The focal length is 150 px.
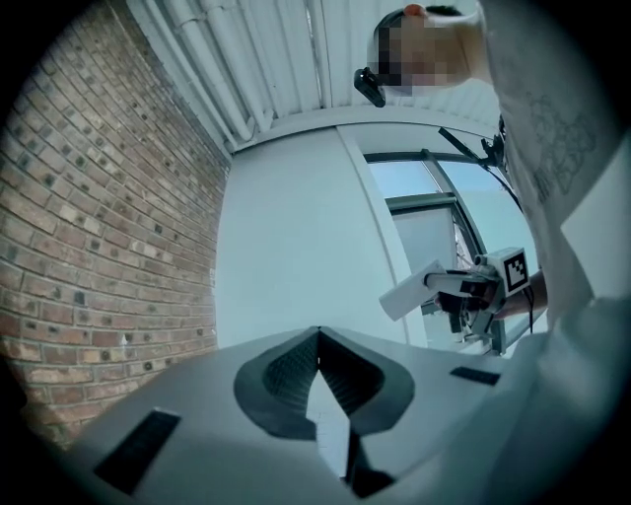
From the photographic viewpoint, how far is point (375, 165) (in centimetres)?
143.6

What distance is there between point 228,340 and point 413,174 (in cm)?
220.1

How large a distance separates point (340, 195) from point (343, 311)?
0.694 meters

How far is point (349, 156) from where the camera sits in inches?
40.58

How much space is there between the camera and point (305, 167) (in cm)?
104.4

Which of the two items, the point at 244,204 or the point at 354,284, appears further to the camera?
the point at 244,204

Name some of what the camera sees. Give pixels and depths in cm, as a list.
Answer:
- remote [409, 291]: 23.8 cm

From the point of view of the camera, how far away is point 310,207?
0.919 metres

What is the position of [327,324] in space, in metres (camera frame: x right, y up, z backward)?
(0.057, -0.348, -0.699)

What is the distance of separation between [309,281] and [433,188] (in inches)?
63.49

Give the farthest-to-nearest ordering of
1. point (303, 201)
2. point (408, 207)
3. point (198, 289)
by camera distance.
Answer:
point (408, 207) → point (303, 201) → point (198, 289)

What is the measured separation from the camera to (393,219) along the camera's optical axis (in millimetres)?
1178

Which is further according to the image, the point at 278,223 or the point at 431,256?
the point at 431,256

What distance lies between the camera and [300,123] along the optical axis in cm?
109.7

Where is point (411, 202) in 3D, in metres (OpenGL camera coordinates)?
(0.817, 0.441, -1.117)

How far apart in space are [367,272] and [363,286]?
0.076 metres

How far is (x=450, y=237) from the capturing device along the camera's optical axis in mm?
1176

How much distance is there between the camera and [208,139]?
865 mm
